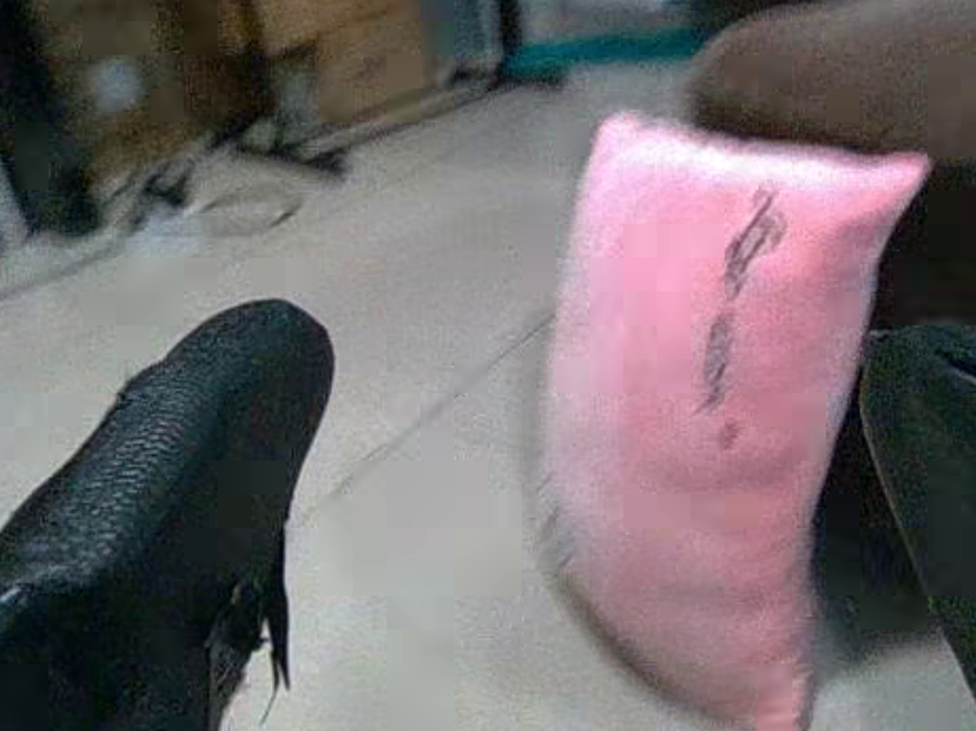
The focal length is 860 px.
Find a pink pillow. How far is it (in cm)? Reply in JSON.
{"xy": [717, 301], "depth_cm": 49.4}
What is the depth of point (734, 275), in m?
0.49
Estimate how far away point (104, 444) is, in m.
0.07
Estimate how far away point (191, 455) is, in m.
0.07
